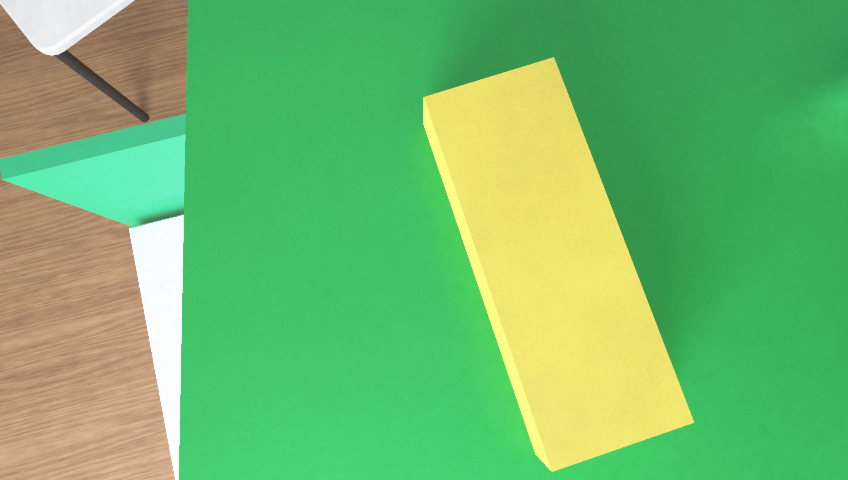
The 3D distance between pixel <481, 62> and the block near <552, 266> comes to 10.1 cm.
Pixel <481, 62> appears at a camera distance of 25.4 cm.
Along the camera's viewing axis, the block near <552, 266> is 21.0 cm out.
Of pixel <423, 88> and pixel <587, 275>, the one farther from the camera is pixel <423, 88>.
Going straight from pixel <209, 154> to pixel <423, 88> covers 9.7 cm.
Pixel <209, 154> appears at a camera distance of 24.7 cm.
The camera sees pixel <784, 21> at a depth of 25.8 cm.
